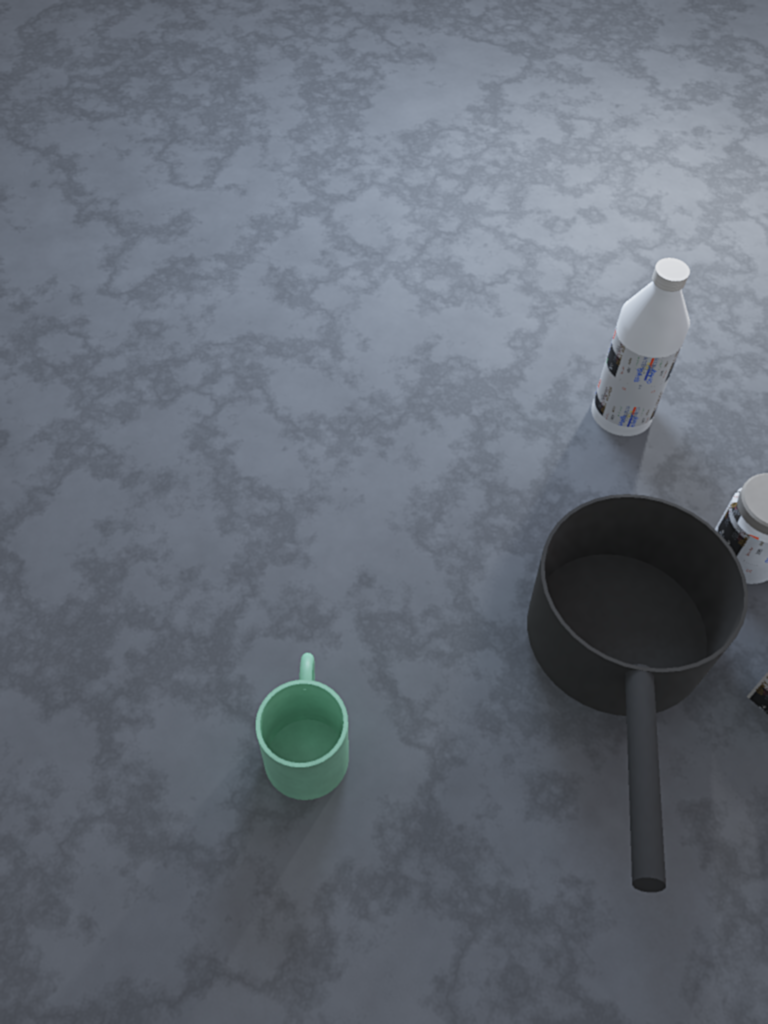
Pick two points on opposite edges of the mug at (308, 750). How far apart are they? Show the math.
Physical size ≈ 9.7 cm
Opposite edges: (292, 682), (319, 797)
Apparent size = sqrt((319 - 292)^2 + (797 - 682)^2) = 118 px
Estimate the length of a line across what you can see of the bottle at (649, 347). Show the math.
Physical size ≈ 6.3 cm
Opposite edges: (613, 335), (676, 357)
Apparent size = sqrt((676 - 613)^2 + (357 - 335)^2) = 67 px
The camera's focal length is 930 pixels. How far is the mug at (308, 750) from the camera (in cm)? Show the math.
Distance = focal length * physical size / apparent size = 930 * 9.7 / 118 = 76.4 cm
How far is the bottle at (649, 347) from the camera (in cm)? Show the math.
Distance = focal length * physical size / apparent size = 930 * 6.3 / 67 = 87.4 cm
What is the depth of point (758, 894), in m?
0.72
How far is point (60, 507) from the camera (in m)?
0.91
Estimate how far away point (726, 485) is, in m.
0.94
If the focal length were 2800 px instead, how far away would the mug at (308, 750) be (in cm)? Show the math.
Distance = focal length * physical size / apparent size = 2800 * 9.7 / 118 = 230.2 cm
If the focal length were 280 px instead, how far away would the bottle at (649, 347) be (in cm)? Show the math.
Distance = focal length * physical size / apparent size = 280 * 6.3 / 67 = 26.3 cm
